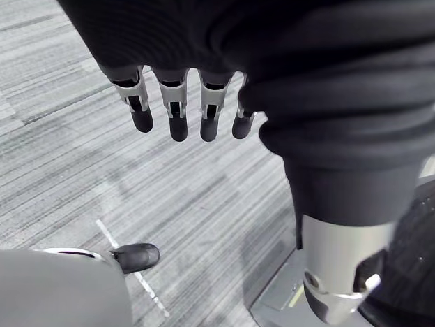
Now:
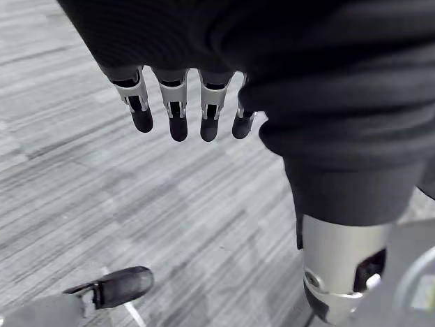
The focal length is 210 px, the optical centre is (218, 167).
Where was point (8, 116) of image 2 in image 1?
[3, 83]
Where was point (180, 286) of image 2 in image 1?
[165, 237]
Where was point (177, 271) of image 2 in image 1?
[162, 225]
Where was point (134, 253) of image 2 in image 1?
[123, 210]
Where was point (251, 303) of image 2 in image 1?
[226, 253]
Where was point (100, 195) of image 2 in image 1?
[91, 158]
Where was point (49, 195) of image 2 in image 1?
[46, 157]
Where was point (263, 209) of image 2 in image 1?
[242, 176]
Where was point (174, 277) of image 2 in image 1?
[159, 230]
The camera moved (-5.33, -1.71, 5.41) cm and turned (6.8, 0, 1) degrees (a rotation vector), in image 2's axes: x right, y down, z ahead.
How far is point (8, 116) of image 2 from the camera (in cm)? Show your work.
Match in image 1: (3, 83)
Lens distortion: small
With the camera's turn undone = (3, 83) rotated by (-6.8, 0, -1) degrees = (10, 114)
Disparity in x = 10 - 8 = 2 px, too small to triangulate
Depth by eye ≈ 51.2 cm
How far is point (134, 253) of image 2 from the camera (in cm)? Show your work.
Match in image 1: (123, 210)
Lens distortion: small
With the camera's turn undone = (123, 210) rotated by (-6.8, 0, -1) degrees = (121, 238)
Disparity in y = 238 - 253 = -15 px
Pixels from centre = 238 - 167 = 71 px
Depth = (focal length · move down - pixels from centre · move ahead) / disparity = (210 · (-1.71) - 71 · 5.41) / (-15) = (-359.1 - 384.11) / (-15) = -743.21 / (-15) = 49.5 cm
